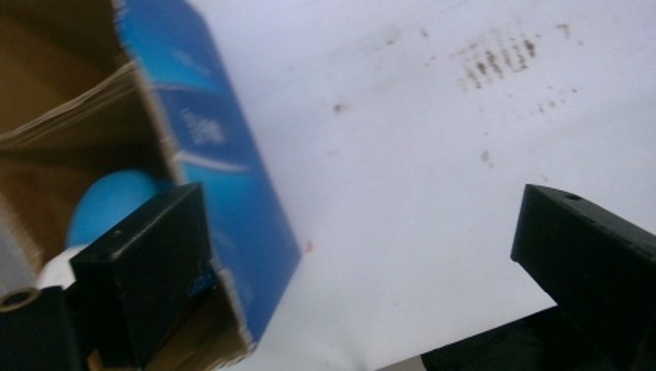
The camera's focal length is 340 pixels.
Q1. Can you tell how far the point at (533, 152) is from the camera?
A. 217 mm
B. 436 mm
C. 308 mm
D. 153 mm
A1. C. 308 mm

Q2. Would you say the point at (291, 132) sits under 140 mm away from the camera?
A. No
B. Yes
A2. A. No

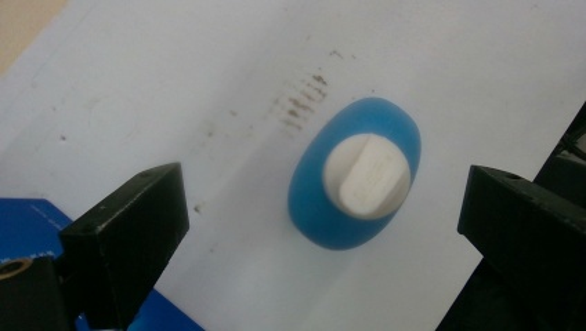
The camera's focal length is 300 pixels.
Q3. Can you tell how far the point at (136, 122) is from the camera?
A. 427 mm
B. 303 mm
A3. B. 303 mm

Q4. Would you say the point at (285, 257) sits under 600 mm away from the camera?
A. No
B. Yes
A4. B. Yes

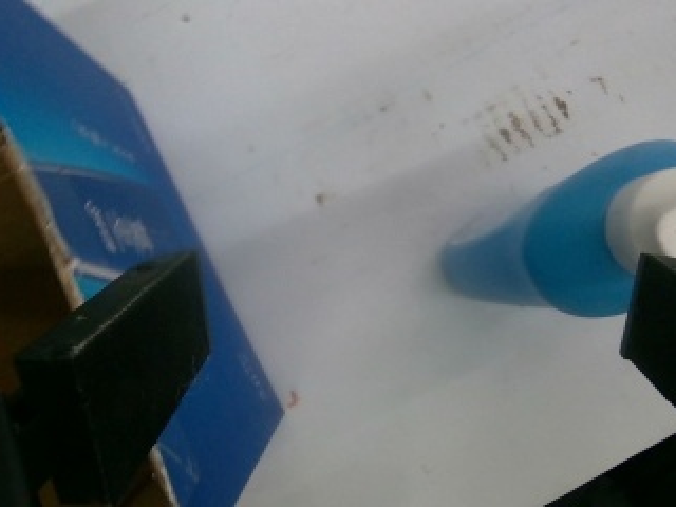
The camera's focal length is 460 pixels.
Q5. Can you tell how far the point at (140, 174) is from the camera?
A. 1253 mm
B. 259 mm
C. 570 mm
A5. B. 259 mm

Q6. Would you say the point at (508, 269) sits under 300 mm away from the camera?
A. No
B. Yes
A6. B. Yes

